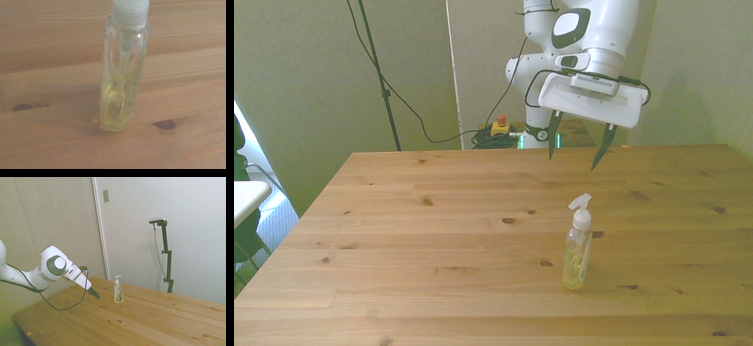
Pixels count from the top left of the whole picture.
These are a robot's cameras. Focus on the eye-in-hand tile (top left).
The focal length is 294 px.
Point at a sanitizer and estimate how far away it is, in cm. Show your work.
Pixel: (122, 70)
Edge pixels: (103, 63), (143, 66)
Size in the image = sqrt((143 - 103)^2 + (66 - 63)^2) = 40 px
Physical size: about 3.5 cm
Depth = focal length * physical size / size in the image = 294 * 3.5 / 40 = 25.7 cm
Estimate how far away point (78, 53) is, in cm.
38.0
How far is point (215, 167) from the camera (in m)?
0.323
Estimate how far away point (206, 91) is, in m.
0.382
